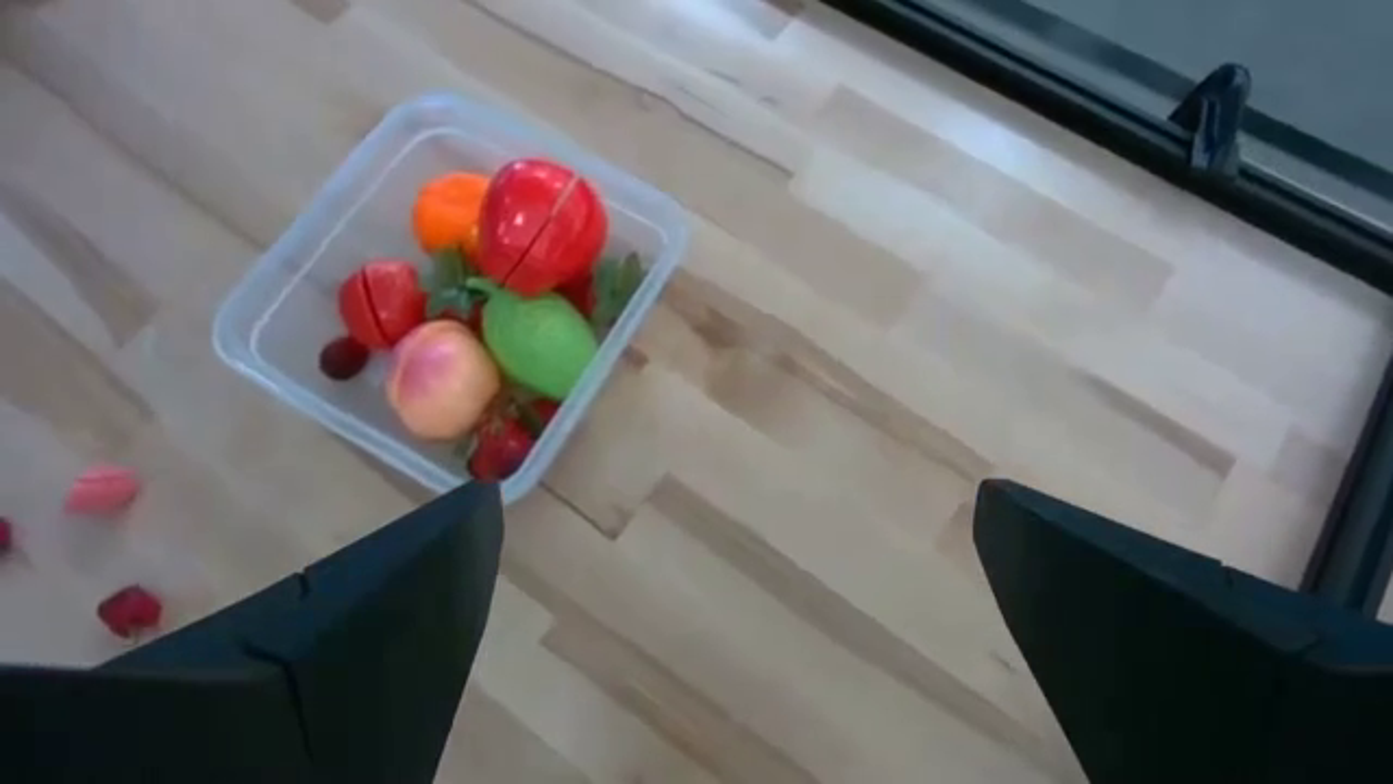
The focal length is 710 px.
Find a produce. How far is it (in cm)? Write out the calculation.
Location: (442, 382)
Opposite edges: (401, 343), (478, 420)
Size in pixels = √((478 − 401)² + (420 − 343)²) = 109 px
Real size ≈ 5.1 cm
Depth = focal length × real size / size in pixels = 710 × 5.1 / 109 = 33.2 cm
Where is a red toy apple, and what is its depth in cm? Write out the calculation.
Location: (545, 225)
Opposite edges: (525, 295), (558, 164)
Size in pixels = √((558 − 525)² + (295 − 164)²) = 135 px
Real size ≈ 6.1 cm
Depth = focal length × real size / size in pixels = 710 × 6.1 / 135 = 32.1 cm
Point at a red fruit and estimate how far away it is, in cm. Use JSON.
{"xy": [127, 610], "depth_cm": 32.0}
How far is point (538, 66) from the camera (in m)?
0.452
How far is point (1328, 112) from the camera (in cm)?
148.6
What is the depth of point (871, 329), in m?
0.386
